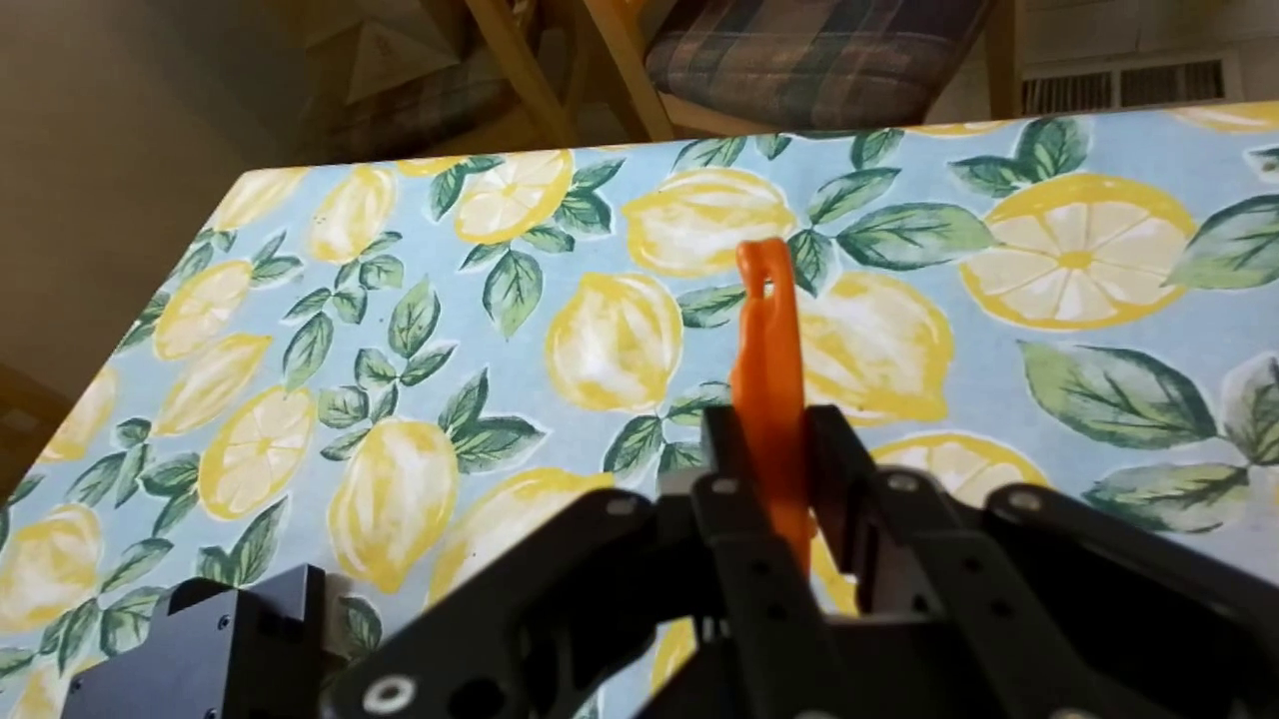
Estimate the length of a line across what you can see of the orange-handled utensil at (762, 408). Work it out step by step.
Real size ≈ 1.6 cm
Edges: (734, 410), (804, 406)
Size in the image = √((804 - 734)² + (410 - 406)²) = 70 px
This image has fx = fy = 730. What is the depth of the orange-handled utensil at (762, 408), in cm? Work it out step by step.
Depth = focal length · real size / size in the image = 730 · 1.6 / 70 = 16.7 cm
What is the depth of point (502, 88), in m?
1.102
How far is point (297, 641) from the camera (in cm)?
29.3
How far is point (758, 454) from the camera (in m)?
0.164
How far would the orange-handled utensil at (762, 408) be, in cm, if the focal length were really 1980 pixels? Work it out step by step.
Depth = focal length · real size / size in the image = 1980 · 1.6 / 70 = 45.3 cm
